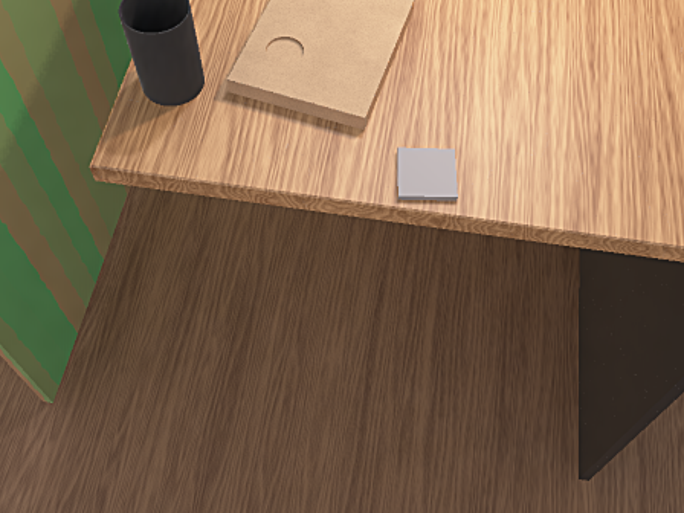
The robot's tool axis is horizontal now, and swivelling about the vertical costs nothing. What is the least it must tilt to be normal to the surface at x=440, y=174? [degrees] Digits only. 90
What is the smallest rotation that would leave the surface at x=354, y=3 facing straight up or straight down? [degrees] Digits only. 0
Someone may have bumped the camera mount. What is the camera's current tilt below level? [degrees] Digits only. 61
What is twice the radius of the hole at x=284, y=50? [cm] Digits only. 4.4
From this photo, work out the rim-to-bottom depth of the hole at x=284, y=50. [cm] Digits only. 0.4
